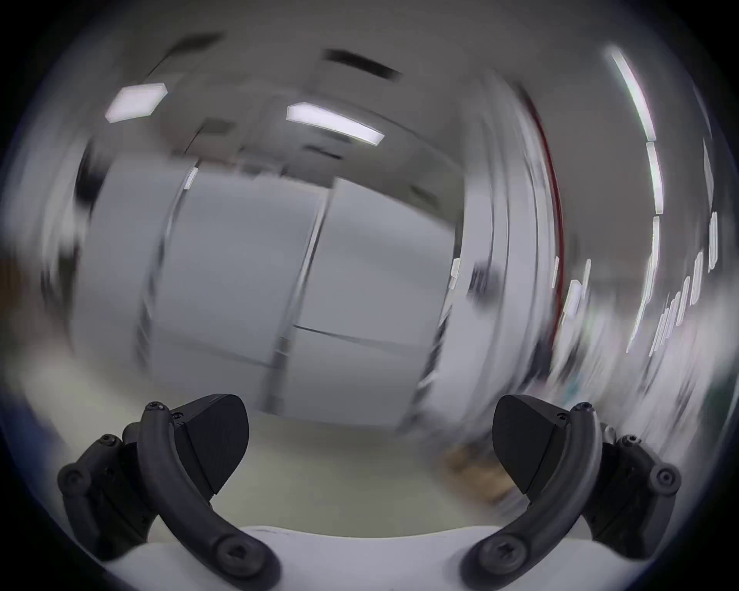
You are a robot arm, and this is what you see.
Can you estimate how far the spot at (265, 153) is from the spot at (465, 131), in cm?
Around 375.2cm, point to point.

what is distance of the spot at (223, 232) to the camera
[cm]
Close to 118.0cm.

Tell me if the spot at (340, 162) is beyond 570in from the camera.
no

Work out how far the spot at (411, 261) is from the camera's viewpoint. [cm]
The camera is 171.7cm from the spot at (411, 261).

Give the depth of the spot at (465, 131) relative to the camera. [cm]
It's about 282.7cm away.

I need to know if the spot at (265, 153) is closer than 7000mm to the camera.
yes

